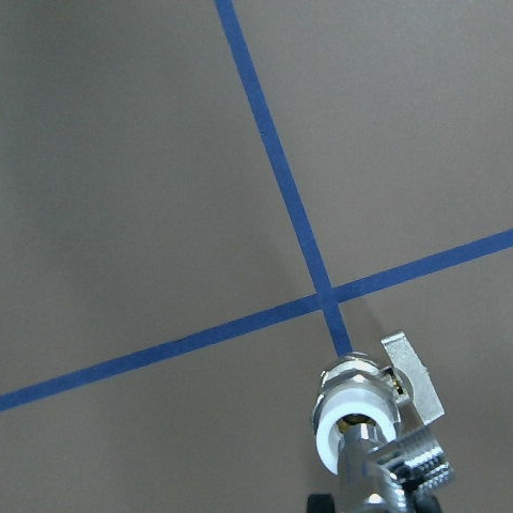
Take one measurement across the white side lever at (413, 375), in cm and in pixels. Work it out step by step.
Real span ≈ 4.9 cm
Endpoints: (393, 334), (436, 419)
Apparent span = √((436 - 393)² + (419 - 334)²) = 95 px
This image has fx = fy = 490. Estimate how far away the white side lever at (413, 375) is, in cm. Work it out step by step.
Distance = focal length · real span / apparent span = 490 · 4.9 / 95 = 25.3 cm
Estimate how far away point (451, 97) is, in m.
0.29
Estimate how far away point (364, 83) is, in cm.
29.1
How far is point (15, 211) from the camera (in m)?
0.31
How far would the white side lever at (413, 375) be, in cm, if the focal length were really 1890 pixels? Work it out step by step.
Distance = focal length · real span / apparent span = 1890 · 4.9 / 95 = 97.5 cm
